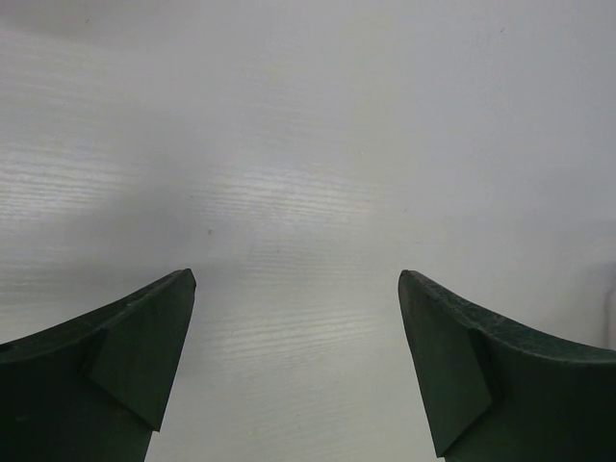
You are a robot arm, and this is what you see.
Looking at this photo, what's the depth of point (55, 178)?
185mm

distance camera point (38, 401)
66mm

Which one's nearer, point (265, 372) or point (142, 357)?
point (142, 357)

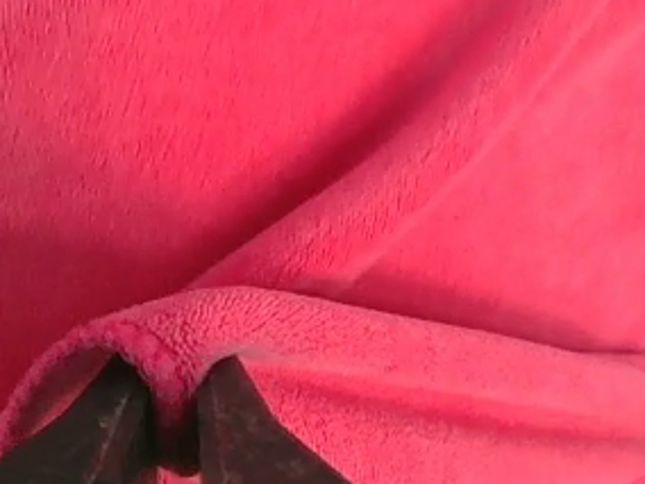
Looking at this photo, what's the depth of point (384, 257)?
219mm

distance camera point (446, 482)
234mm

